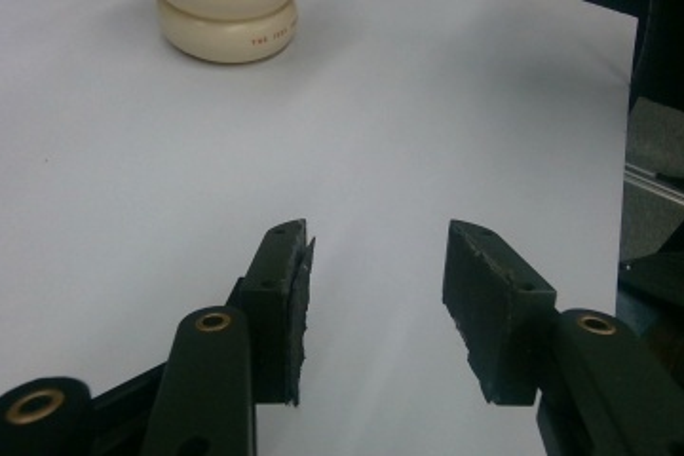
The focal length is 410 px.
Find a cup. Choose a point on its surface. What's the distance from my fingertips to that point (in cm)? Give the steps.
Where the fingertips would meet: pixel (379, 251), depth: about 11.2 cm
Cup: pixel (227, 29), depth: about 27.3 cm
Ahead = object depth - fingertip depth = 27.3 - 11.2 = 16.1 cm
Right of the fingertips: about -8.6 cm
Down from the fingertips: about -13.9 cm
Distance = sqrt(ahead^2 + right^2 + down^2) = sqrt(16.1^2 + (-8.6)^2 + (-13.9)^2) = 22.9 cm
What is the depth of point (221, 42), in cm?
27.8
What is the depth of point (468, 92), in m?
0.31
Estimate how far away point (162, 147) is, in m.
0.24
